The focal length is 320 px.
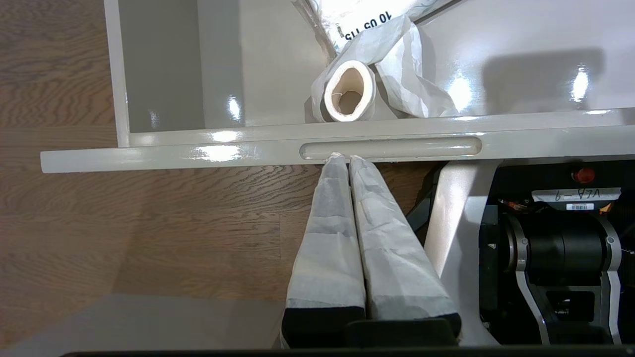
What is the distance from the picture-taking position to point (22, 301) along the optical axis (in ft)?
3.431

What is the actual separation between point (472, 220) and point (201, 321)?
28.06 inches

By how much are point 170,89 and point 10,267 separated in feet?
3.691

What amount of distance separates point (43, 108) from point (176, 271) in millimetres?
651

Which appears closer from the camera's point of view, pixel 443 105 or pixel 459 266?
pixel 443 105

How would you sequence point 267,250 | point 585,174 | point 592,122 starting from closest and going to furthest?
1. point 592,122
2. point 585,174
3. point 267,250

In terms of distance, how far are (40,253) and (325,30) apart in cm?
117.4

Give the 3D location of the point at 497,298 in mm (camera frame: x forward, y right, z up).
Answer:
(584, 331, -211)

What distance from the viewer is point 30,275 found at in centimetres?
103.5

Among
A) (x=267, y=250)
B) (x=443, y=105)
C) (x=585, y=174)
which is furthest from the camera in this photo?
(x=267, y=250)

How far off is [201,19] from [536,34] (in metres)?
0.440

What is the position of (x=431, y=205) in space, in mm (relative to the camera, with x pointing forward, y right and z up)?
(584, 208, -40)

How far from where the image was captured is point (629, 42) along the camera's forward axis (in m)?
0.372

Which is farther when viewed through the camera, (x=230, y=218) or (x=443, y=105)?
(x=230, y=218)

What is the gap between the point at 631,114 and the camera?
244mm

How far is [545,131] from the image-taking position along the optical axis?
207mm

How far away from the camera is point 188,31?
1.403ft

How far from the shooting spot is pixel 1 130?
1.007 m

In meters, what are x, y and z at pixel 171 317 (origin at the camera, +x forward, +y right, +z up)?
(0.868, -0.398, -0.365)

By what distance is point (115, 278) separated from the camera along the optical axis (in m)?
0.979

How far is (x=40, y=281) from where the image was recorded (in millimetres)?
1030

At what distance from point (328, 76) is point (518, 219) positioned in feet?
1.548

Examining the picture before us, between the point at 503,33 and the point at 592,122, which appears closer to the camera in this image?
the point at 592,122
